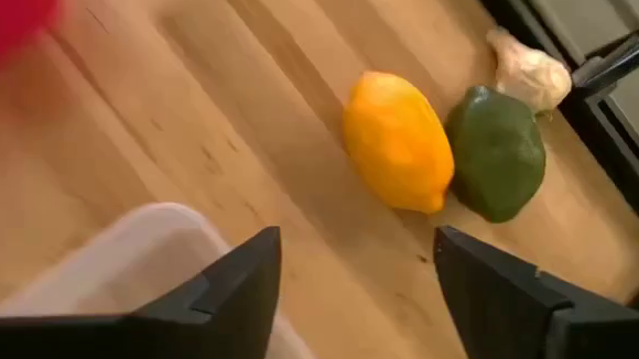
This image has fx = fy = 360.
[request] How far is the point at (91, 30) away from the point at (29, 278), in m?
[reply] 0.131 m
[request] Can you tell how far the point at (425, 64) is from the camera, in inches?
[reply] 8.8 in
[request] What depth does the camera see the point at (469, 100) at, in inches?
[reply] 7.7 in
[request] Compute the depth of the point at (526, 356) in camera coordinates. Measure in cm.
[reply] 6.4 cm
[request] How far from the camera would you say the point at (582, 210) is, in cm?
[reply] 23.7 cm
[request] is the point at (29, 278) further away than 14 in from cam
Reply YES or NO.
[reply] NO
